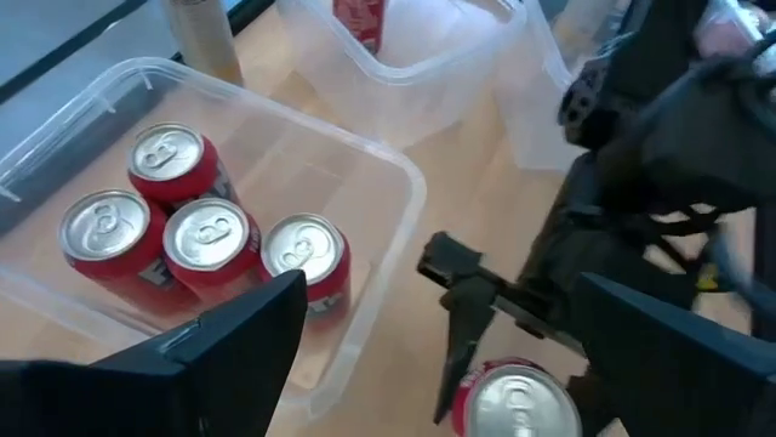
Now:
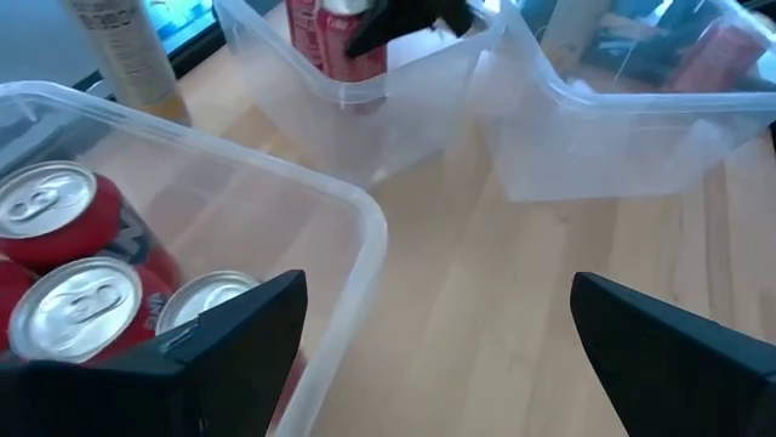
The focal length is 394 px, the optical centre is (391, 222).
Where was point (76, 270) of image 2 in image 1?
[200, 206]
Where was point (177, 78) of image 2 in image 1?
[228, 40]
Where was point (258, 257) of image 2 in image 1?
[307, 205]
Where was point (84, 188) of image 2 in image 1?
[194, 146]
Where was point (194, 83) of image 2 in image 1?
[243, 46]
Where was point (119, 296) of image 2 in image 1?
[231, 227]
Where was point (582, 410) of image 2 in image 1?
hidden
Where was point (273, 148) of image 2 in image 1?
[315, 111]
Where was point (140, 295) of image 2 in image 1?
[246, 227]
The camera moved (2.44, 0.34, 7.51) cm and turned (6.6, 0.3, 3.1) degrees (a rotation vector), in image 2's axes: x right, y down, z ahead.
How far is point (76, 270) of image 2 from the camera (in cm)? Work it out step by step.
In image 1: (200, 206)
Lens distortion: small
Corrected for the turn = (200, 206) rotated by (-6.6, -0.3, -3.1) degrees = (197, 262)
Shift in x = 197 − 76 = 121 px
Pixels from centre = 197 − 391 = -194 px
Depth = (focal length × move right − pixels from centre × move ahead) / shift = (394 × 2.44 − (-194) × 7.51) / 121 = (961.36 − (-1456.94)) / 121 = 2418.3 / 121 = 20.0 cm
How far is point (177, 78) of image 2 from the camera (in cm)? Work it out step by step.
In image 1: (228, 40)
Lens distortion: small
Corrected for the turn = (228, 40) rotated by (-6.6, -0.3, -3.1) degrees = (225, 101)
Shift in x = 225 − 177 = 48 px
Pixels from centre = 225 − 391 = -166 px
Depth = (focal length × move right − pixels from centre × move ahead) / shift = (394 × 2.44 − (-166) × 7.51) / 48 = (961.36 − (-1246.66)) / 48 = 2208.02 / 48 = 46.0 cm
